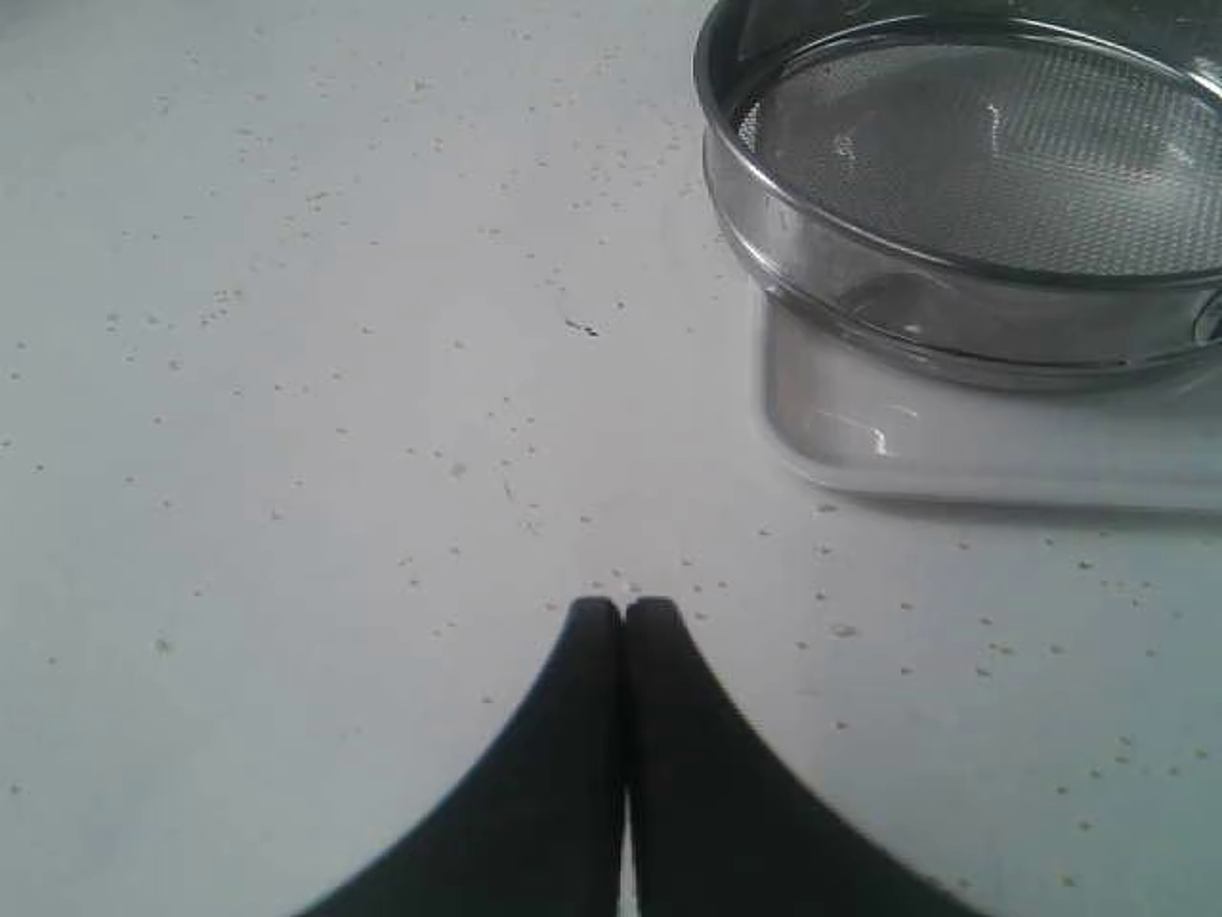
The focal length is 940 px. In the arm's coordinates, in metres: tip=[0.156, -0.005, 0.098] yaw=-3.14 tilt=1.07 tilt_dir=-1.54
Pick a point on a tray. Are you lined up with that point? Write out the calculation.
Tray: at (955, 461)
Going straight down, the gripper lands at: (640, 903)
Error right in the image ≈ 0.092 m
Error up in the image ≈ 0.114 m
Image right, in the arm's axes = (cos(yaw), sin(yaw)) = (cos(-3.14), sin(-3.14)) = (-1.000, -0.002)
Image up, in the arm's axes = (-sin(yaw), cos(yaw)) = (0.002, -1.000)
Move = error right × image right + error up × image up = 0.092 × (-1.000, -0.002) + 0.114 × (0.002, -1.000) = (-0.092, -0.114) m
Target = tip + move = (0.156, -0.005) + (-0.092, -0.114) = (0.064, -0.119) m
Distance to move = √((-0.092)² + (-0.114)²) = 0.146 m
Lined up (within 0.02 m)? 0.146 ≥ 0.02, so no
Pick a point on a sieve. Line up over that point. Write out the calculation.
Sieve: at (993, 172)
Going straight down, the gripper lands at: (640, 903)
Error right in the image ≈ 0.128 m
Error up in the image ≈ 0.228 m
Image right, in the arm's axes = (cos(yaw), sin(yaw)) = (cos(-3.14), sin(-3.14)) = (-1.000, -0.002)
Image up, in the arm's axes = (-sin(yaw), cos(yaw)) = (0.002, -1.000)
Move = error right × image right + error up × image up = 0.128 × (-1.000, -0.002) + 0.228 × (0.002, -1.000) = (-0.128, -0.228) m
Target = tip + move = (0.156, -0.005) + (-0.128, -0.228) = (0.028, -0.233) m
Distance to move = √((-0.128)² + (-0.228)²) = 0.261 m
Lined up before moving (within 0.02 m)? 0.261 ≥ 0.02, so no
